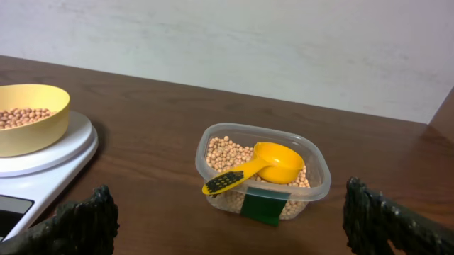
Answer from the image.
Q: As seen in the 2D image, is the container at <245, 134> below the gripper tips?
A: no
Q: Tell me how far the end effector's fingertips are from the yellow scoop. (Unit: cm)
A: 20.4
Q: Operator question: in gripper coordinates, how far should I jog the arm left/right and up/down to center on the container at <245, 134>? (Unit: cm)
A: right: 2.8; down: 7.8
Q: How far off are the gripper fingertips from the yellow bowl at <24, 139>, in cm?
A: 26.8
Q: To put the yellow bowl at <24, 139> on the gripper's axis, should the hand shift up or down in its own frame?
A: down
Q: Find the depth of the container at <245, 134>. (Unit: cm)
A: 33.3
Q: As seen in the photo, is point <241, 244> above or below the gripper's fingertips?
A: below
